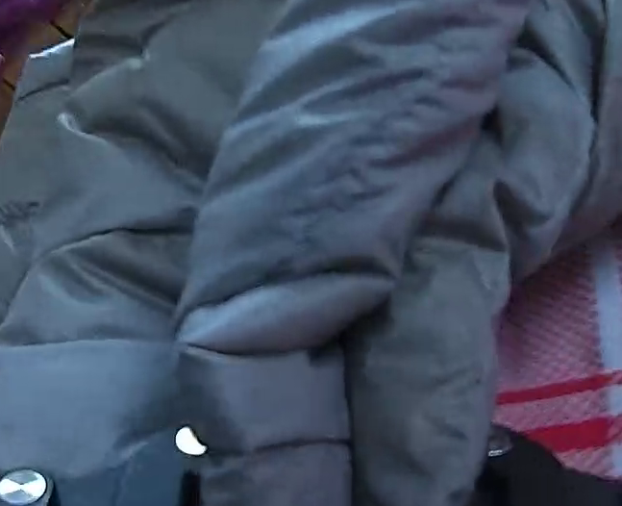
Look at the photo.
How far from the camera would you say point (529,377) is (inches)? 5.4 in
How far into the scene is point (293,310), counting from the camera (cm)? 8.3 cm
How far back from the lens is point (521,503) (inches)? 2.8 in
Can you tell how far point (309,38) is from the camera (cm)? 9.5 cm
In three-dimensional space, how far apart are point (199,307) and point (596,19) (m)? 0.105 m
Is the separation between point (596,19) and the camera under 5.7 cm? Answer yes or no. no
